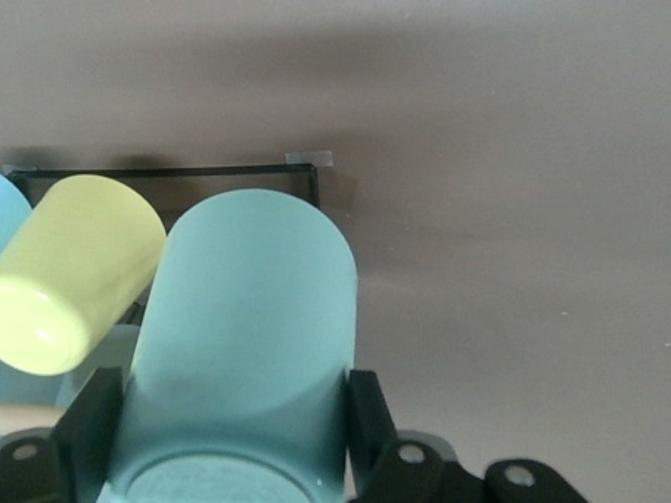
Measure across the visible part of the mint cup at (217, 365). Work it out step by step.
Real span ~ 5.7 cm
Endpoints: (132, 360), (348, 374)
Apparent span = sqrt((348 - 132)**2 + (374 - 360)**2) = 216 px
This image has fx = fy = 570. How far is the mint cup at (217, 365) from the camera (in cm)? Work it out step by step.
Distance from the camera = focal length * real span / apparent span = 570 * 5.7 / 216 = 15.0 cm
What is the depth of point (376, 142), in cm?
35.7
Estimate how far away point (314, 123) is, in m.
0.360
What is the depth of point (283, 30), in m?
0.342
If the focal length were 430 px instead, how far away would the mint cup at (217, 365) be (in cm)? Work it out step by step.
Distance from the camera = focal length * real span / apparent span = 430 * 5.7 / 216 = 11.3 cm
